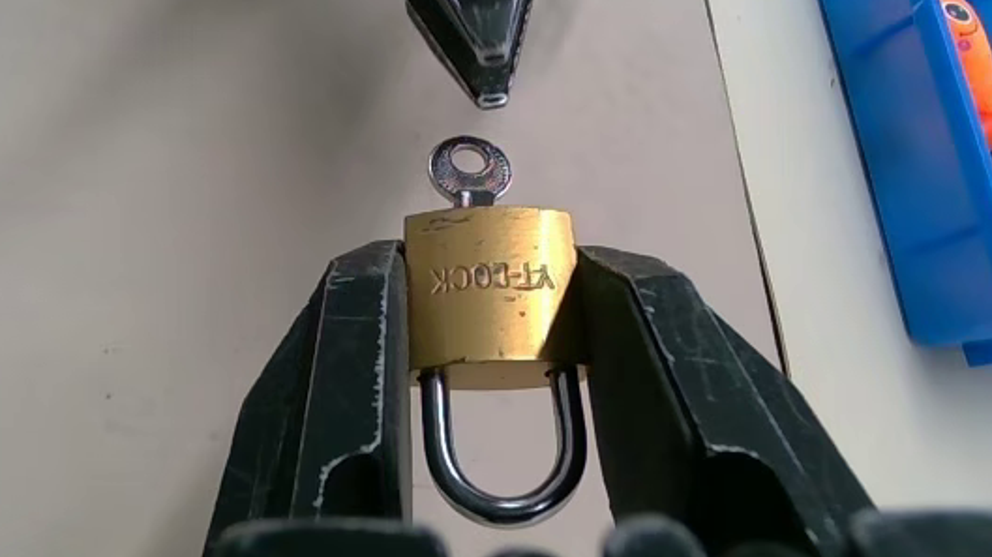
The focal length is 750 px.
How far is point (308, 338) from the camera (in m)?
0.076
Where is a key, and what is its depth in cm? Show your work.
Pixel: (471, 175)
Edges: (428, 170), (511, 170)
Size in pixels = 511 - 428 = 83 px
True size ≈ 1.3 cm
Distance from the camera = focal length · true size / size in pixels = 750 · 1.3 / 83 = 11.7 cm
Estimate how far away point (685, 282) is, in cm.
8.5
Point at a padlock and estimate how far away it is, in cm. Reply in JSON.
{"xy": [488, 297], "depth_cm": 9.5}
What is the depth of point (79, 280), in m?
0.162
